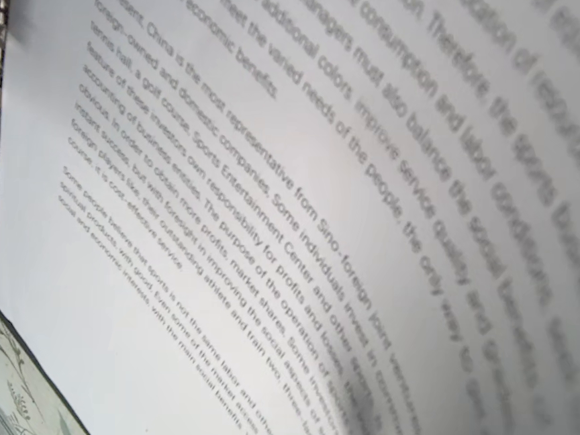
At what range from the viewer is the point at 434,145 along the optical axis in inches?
3.07

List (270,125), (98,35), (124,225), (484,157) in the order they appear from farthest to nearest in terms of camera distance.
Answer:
(124,225), (98,35), (270,125), (484,157)

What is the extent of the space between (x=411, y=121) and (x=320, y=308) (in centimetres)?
4.9

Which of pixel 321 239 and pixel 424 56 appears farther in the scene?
pixel 321 239

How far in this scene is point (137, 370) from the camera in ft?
0.577

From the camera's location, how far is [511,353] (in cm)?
8.0

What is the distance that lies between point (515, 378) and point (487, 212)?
32 mm

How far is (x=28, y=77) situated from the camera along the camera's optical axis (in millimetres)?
160

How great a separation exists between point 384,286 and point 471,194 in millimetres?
28

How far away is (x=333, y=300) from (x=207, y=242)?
41 millimetres

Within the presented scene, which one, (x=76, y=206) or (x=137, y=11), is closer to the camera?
(x=137, y=11)

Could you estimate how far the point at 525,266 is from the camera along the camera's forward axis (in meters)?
0.074

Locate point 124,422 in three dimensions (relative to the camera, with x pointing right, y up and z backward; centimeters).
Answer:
(-6.7, -8.0, -19.8)

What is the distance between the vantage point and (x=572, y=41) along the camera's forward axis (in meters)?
0.060

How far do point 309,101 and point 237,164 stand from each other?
27 millimetres

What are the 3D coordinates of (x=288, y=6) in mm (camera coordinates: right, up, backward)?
(0, 38, -89)

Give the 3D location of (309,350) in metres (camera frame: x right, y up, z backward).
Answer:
(0.005, -0.032, -0.115)

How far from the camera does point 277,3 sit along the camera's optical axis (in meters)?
0.091

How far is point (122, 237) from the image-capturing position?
0.507 ft

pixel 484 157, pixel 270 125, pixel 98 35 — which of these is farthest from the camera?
pixel 98 35

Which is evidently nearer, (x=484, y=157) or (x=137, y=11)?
(x=484, y=157)

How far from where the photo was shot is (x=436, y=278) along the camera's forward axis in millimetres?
86

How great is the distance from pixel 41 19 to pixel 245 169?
3.26 inches
